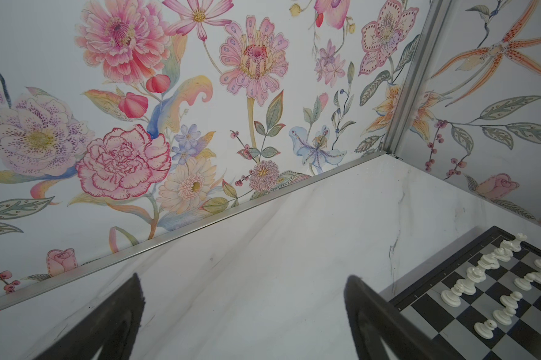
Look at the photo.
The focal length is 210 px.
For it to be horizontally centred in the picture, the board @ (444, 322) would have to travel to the left.
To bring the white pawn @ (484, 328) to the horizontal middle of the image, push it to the left.
